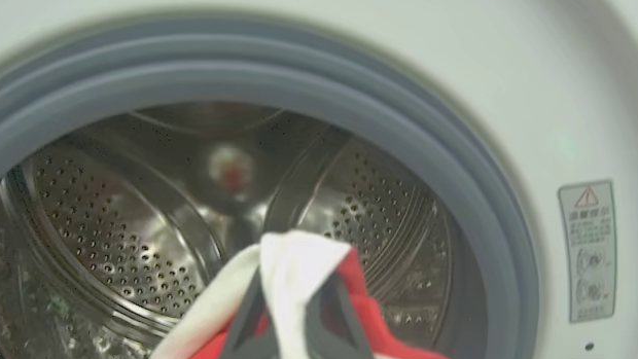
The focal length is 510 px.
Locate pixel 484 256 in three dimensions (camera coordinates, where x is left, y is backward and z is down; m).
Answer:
(-0.082, -0.251, 0.038)

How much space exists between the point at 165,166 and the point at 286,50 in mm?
447

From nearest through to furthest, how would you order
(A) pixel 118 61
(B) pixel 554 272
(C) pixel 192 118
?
(A) pixel 118 61
(B) pixel 554 272
(C) pixel 192 118

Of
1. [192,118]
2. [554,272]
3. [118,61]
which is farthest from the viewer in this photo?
[192,118]

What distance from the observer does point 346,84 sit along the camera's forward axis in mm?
216

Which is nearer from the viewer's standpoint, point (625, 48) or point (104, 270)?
point (625, 48)

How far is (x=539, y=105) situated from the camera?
229 millimetres

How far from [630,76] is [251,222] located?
50.0 centimetres

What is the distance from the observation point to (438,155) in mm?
228

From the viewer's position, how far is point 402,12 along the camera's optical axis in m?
0.211

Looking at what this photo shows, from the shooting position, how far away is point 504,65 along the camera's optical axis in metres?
0.221

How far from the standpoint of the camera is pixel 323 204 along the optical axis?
67.0 centimetres

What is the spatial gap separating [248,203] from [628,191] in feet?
1.548

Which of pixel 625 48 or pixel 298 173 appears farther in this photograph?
pixel 298 173

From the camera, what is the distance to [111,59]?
0.202m

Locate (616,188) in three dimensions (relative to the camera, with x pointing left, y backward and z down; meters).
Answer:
(-0.144, -0.247, 0.005)

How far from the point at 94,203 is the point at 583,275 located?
556mm

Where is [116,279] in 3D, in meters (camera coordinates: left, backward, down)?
(0.269, -0.659, 0.132)

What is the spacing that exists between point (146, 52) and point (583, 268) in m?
0.233

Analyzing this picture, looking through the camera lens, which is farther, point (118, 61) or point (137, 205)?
point (137, 205)

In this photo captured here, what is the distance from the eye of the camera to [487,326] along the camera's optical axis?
0.879ft

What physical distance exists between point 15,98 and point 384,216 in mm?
518

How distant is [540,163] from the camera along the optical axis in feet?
0.786
